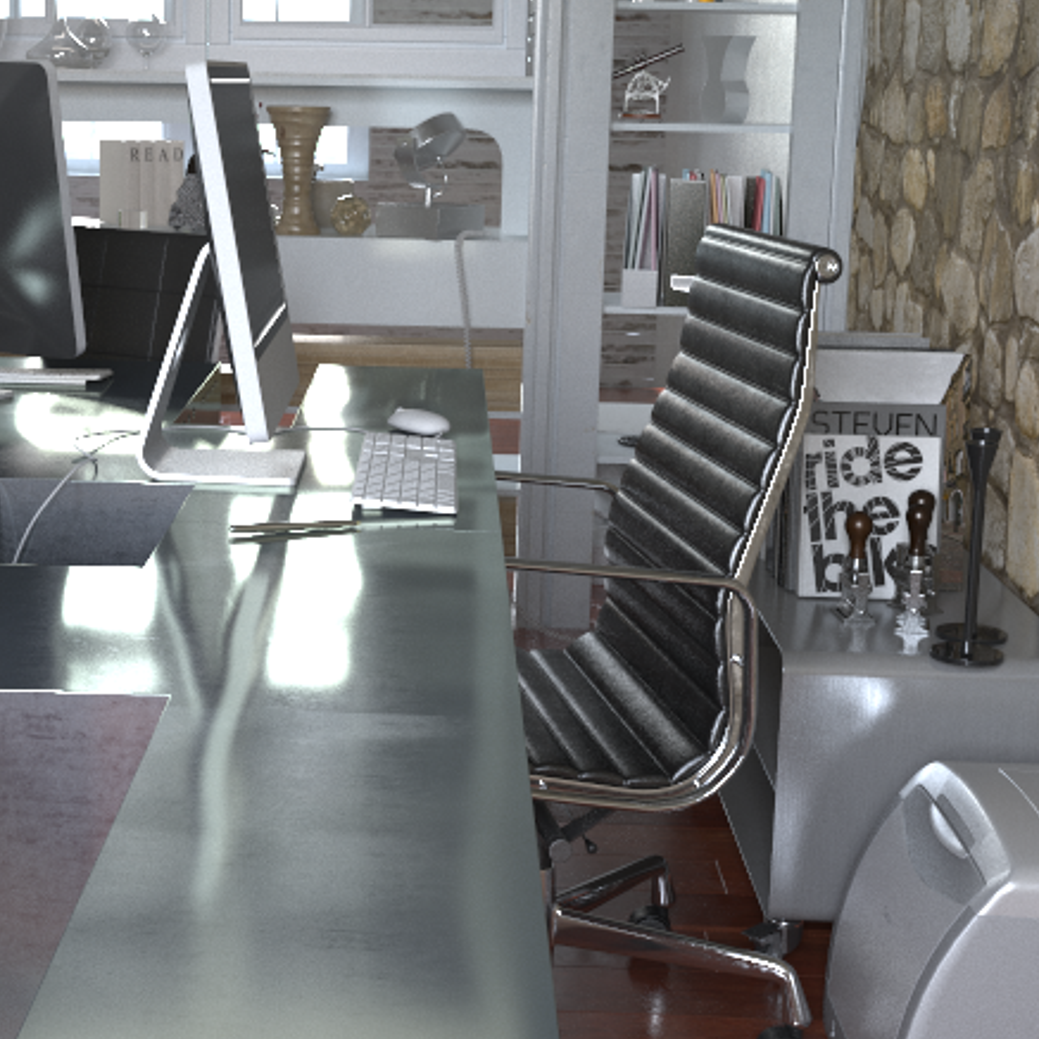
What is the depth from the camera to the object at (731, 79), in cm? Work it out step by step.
Opposite edges: (729, 36), (726, 123)
True size parallel to the image plane ≈ 19.1 cm
Apparent size = √((729 - 726)² + (123 - 36)²) = 87 px
Focal length ≈ 2110 px
Depth = focal length · true size / apparent size = 2110 · 19.1 / 87 = 463.2 cm
